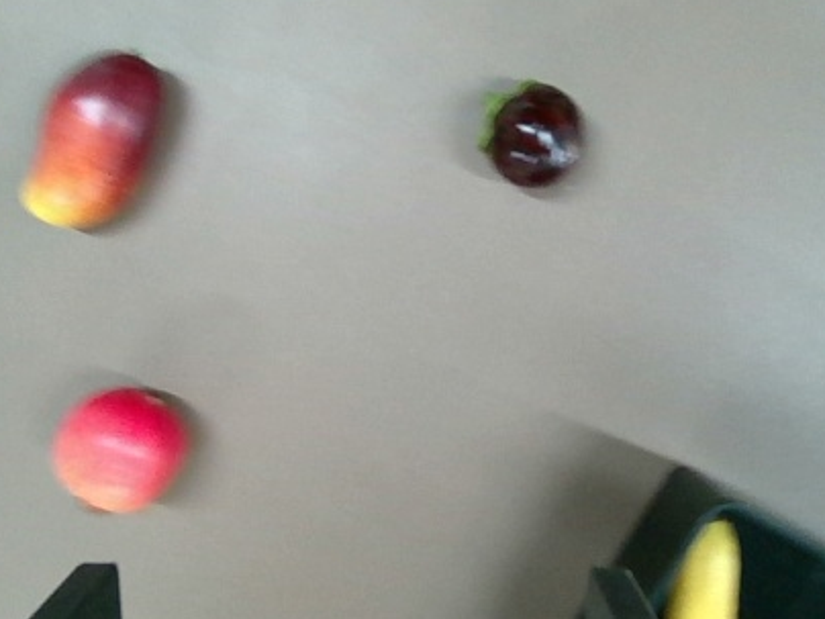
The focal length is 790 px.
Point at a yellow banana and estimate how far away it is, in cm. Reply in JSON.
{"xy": [703, 607], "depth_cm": 48.0}
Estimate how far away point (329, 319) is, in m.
0.533
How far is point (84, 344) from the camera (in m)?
0.550
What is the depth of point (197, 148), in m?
0.528
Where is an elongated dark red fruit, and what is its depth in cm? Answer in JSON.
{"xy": [103, 115], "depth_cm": 47.6}
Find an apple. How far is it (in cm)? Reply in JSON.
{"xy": [121, 442], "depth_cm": 48.9}
